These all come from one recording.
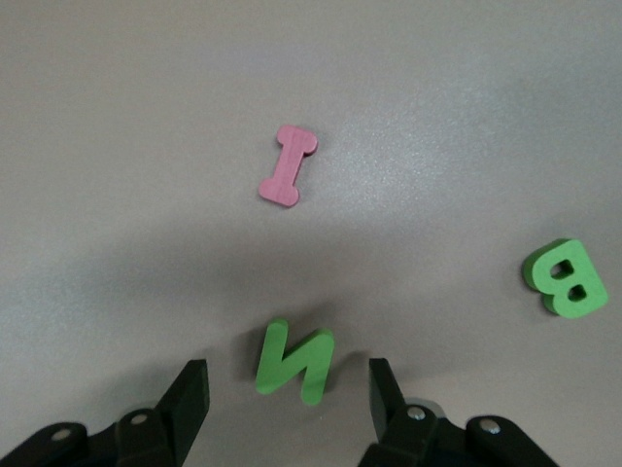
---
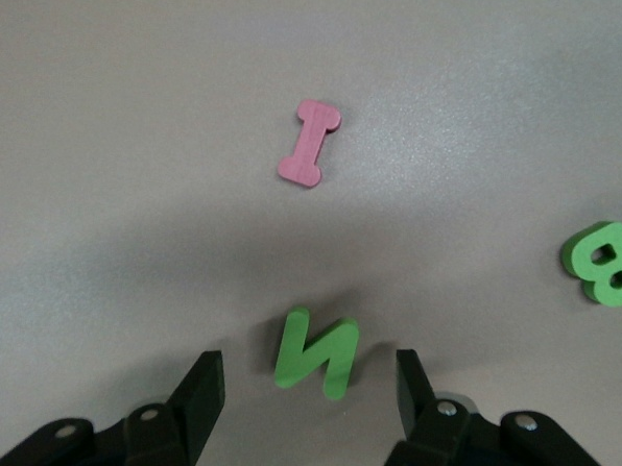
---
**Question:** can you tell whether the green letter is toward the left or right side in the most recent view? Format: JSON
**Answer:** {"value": "right"}

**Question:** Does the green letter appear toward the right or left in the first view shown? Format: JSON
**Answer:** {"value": "right"}

